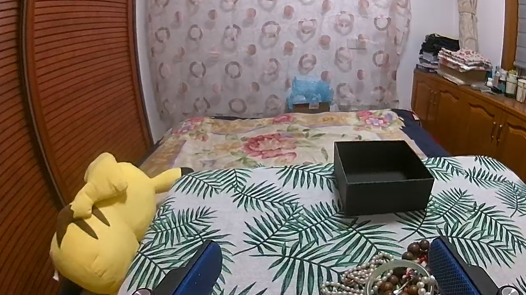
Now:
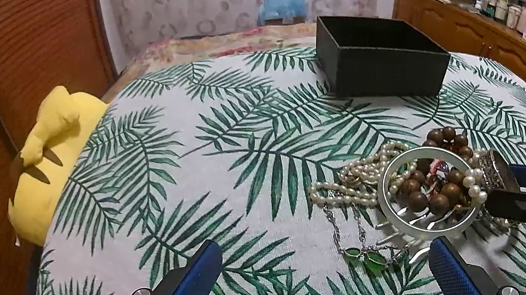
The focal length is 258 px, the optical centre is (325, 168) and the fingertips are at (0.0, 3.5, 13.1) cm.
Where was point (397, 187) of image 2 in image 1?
[378, 287]
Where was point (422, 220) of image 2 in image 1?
out of view
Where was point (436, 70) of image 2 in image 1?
[424, 192]
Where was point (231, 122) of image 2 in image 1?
[269, 232]
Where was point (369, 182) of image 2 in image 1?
[361, 283]
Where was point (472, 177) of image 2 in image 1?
[424, 282]
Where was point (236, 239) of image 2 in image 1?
out of view
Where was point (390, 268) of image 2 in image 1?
out of view
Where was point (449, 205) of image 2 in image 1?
out of view
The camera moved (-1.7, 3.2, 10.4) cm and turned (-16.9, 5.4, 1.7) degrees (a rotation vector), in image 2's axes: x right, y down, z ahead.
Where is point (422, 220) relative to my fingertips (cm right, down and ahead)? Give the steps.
In image 1: out of view, so can't triangulate
Depth ~ 15.6 cm
Right of the camera ~ 6.3 cm
Down from the camera ~ 3.3 cm
Offset = (right, down, depth) - fingertips = (6.3, 3.3, 15.6) - (0.0, 3.5, 13.1) = (6.3, -0.2, 2.5) cm
Between the fingers? no
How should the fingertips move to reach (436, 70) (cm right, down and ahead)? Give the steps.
In image 1: (424, 192)
Lens distortion: too large to triangulate
Depth ~ 24.8 cm
Right of the camera ~ 12.1 cm
Down from the camera ~ -10.7 cm
Offset = (right, down, depth) - fingertips = (12.1, -10.7, 24.8) - (0.0, 3.5, 13.1) = (12.1, -14.2, 11.7) cm
Between the fingers? no
